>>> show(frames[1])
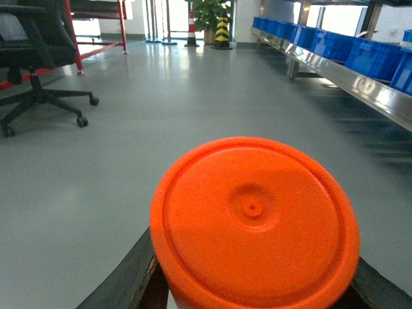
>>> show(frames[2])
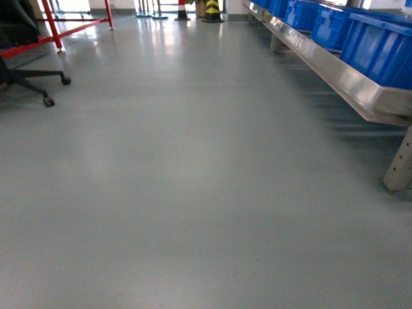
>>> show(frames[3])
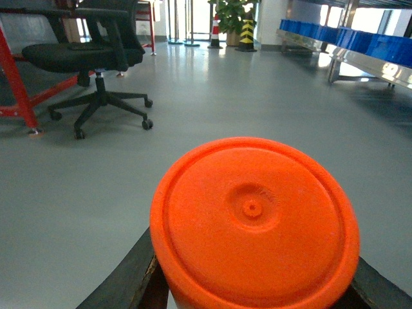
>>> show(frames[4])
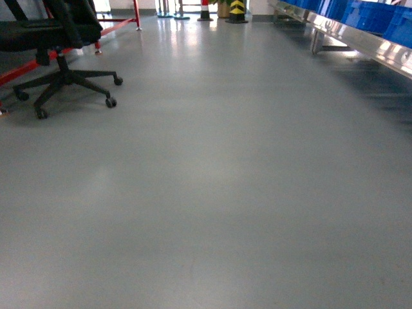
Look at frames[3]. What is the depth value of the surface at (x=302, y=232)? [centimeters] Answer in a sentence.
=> The camera is 6.3cm from the surface at (x=302, y=232).
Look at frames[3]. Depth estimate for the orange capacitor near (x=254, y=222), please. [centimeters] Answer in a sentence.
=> Its depth is about 6.4cm.
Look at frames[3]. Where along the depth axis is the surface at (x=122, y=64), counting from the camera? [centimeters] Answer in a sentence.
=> It's roughly 133.3cm from the lens.
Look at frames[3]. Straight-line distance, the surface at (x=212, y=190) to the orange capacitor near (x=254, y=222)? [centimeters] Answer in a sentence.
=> They're about 1.3cm apart.
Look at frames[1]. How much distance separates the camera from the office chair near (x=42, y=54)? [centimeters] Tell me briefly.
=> About 131.0cm.
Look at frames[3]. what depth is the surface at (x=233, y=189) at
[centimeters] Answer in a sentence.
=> The depth is 6.5cm.
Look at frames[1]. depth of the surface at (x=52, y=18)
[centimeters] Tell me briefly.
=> 133.8cm or so.
